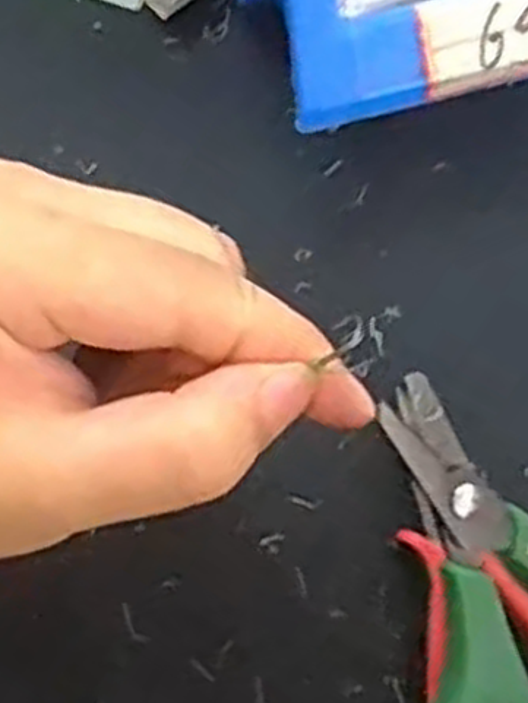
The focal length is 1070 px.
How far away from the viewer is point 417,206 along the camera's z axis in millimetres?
338

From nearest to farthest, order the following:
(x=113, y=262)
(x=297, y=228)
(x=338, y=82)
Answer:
(x=113, y=262)
(x=338, y=82)
(x=297, y=228)

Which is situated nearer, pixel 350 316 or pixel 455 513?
pixel 455 513

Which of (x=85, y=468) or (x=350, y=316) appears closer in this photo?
(x=85, y=468)

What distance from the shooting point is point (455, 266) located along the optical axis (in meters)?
0.334

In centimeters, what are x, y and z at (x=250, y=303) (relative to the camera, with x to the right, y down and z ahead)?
(-0.3, -0.9, 20.7)

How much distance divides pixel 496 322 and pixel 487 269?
0.65 inches

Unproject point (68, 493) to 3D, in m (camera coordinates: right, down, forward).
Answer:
(-0.038, 0.027, 0.205)

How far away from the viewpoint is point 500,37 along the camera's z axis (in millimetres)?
311

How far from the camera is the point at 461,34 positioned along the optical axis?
1.010 feet

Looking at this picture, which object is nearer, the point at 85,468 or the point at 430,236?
the point at 85,468

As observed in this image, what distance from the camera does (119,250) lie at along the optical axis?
0.199 m

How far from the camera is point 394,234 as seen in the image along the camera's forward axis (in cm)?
33.6

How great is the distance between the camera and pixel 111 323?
20.1cm

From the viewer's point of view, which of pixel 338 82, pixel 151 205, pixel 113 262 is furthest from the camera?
pixel 338 82

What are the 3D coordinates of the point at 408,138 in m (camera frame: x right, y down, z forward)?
(0.045, -0.068, 0.342)

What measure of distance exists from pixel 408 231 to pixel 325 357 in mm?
134

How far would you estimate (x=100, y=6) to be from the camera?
334 mm

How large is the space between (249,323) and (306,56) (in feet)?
0.391

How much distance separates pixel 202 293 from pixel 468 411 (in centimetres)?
14.2

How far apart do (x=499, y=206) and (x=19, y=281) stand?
0.188 meters

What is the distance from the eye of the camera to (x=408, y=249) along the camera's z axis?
335mm
